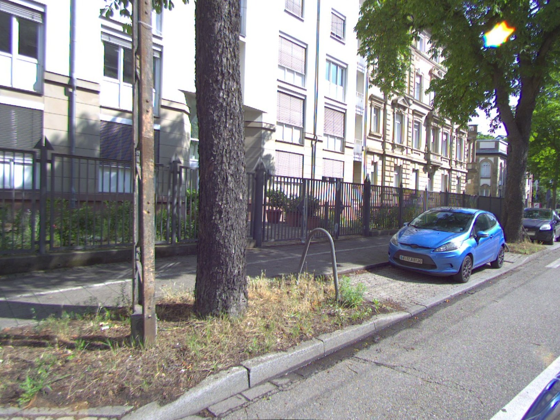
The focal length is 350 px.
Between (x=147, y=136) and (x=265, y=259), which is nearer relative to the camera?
(x=147, y=136)

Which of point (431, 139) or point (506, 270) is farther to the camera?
point (431, 139)

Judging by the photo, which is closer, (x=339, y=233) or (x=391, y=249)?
(x=391, y=249)

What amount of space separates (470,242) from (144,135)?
6.63 meters

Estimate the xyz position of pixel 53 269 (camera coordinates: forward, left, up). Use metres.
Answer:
(6.16, 3.97, -1.01)

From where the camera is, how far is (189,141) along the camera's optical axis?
51.4 feet

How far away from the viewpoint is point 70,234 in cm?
686

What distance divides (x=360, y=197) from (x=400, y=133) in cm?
1592

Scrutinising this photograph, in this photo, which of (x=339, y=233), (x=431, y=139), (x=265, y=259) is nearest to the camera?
(x=265, y=259)

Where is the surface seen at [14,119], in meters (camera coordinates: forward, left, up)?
(10.59, 8.01, 2.63)

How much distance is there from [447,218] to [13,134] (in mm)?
12791

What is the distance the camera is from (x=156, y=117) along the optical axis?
10.0 ft

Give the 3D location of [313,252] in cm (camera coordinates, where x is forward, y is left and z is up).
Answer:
(878, -86, -104)

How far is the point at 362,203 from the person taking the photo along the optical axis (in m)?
13.1

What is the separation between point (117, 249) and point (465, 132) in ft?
120

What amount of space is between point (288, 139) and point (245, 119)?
14850mm

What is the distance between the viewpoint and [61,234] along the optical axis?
6.81 metres

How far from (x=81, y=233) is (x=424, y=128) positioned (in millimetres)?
27129

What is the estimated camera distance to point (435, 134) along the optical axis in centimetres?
3088

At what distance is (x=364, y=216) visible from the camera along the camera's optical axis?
13182mm

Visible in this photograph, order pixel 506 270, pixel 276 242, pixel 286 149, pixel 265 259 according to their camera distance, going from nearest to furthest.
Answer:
pixel 265 259 < pixel 506 270 < pixel 276 242 < pixel 286 149

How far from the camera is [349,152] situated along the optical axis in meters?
22.0

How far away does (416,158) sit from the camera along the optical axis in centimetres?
2801
